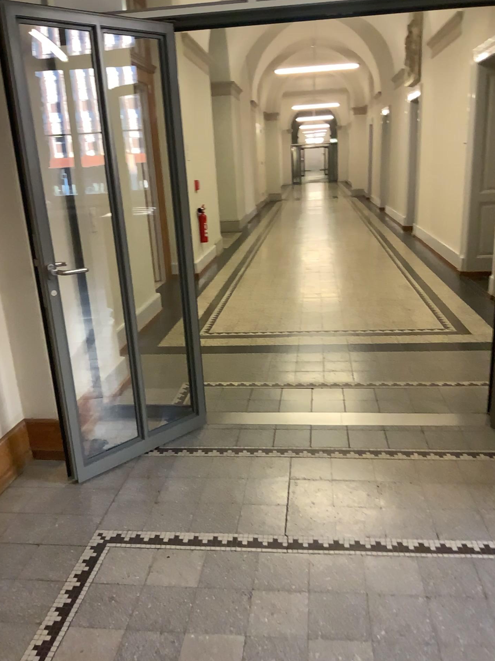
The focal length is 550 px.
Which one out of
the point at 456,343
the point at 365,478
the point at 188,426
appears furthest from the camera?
the point at 456,343

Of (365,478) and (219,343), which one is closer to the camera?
(365,478)

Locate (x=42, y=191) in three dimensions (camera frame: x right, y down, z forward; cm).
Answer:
(-87, -59, 235)

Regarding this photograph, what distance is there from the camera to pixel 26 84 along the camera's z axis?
2.40m

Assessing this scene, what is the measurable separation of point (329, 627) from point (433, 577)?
0.45 meters

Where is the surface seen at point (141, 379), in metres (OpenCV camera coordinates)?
(-0.56, 0.26, 2.93)

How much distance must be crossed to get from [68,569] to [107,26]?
88.9 inches

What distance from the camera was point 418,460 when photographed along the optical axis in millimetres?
2750

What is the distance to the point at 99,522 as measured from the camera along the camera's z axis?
2.40 m

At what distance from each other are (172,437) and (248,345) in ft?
5.24

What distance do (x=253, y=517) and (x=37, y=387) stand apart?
134 centimetres

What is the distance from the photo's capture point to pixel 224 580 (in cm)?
203

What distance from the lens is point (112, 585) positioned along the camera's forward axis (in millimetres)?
2043

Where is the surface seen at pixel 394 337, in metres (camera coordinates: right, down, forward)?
(1.21, 0.06, 4.56)

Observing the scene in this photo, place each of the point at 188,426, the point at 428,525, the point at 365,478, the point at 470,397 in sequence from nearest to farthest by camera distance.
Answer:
the point at 428,525, the point at 365,478, the point at 188,426, the point at 470,397

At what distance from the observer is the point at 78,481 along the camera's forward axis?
2.70 m

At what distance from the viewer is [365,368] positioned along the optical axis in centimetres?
397

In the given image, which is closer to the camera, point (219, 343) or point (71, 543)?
point (71, 543)

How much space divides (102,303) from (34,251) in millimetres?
1193

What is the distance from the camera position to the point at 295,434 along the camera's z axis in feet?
10.1

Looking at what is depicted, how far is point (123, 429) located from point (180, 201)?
1.29 meters

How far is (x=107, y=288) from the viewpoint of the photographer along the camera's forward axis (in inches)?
139

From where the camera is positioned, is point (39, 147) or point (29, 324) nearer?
point (39, 147)
